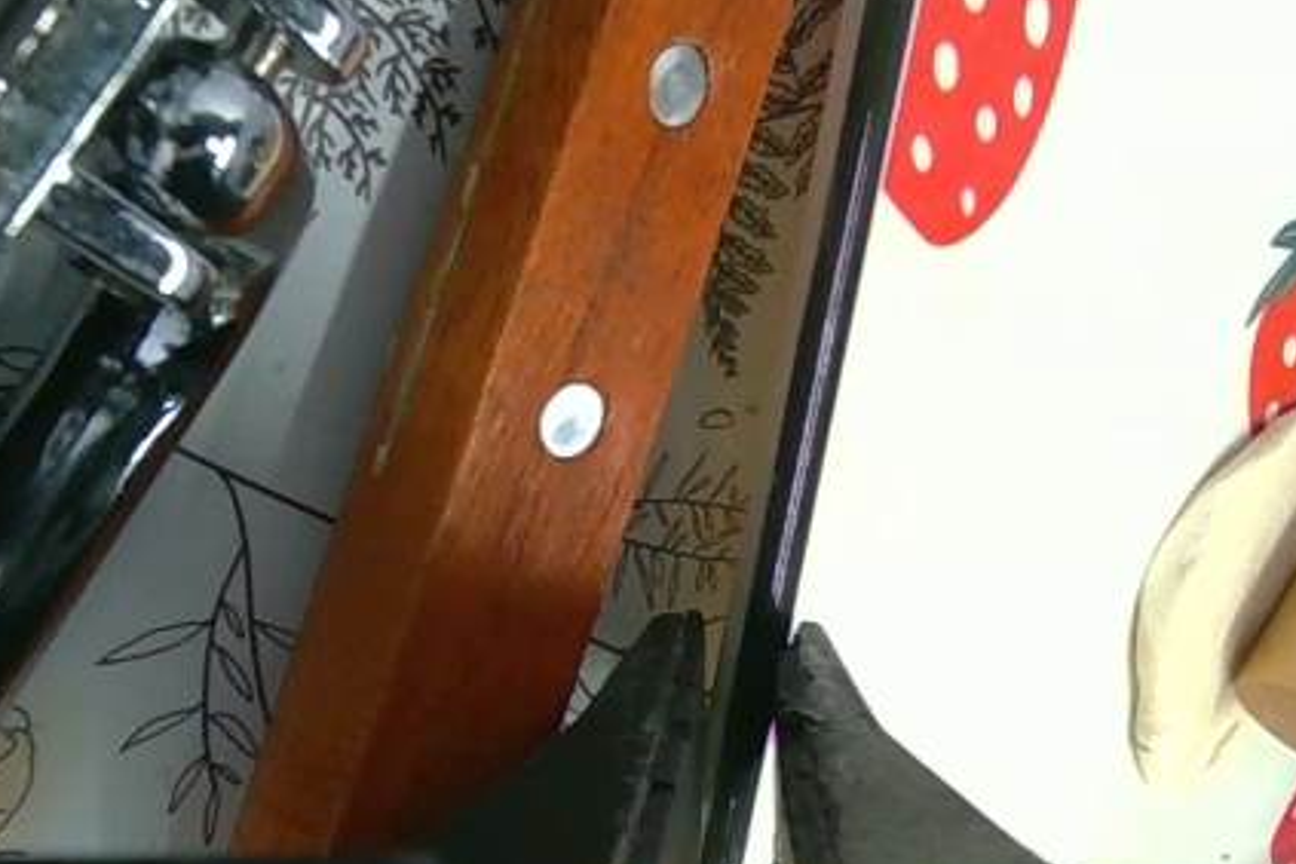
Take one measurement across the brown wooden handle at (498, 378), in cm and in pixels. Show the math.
Physical span ≈ 2.4 cm
Endpoints: (397, 345), (653, 429)
Apparent span = sqrt((653 - 397)^2 + (429 - 345)^2) = 269 px
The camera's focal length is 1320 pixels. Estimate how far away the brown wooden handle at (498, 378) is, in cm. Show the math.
Distance from the camera = focal length * physical span / apparent span = 1320 * 2.4 / 269 = 11.8 cm
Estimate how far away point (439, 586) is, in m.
0.111
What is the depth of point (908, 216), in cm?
15.7
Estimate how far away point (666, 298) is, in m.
0.119
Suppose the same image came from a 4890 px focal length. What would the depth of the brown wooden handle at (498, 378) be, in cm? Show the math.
Distance from the camera = focal length * physical span / apparent span = 4890 * 2.4 / 269 = 43.6 cm
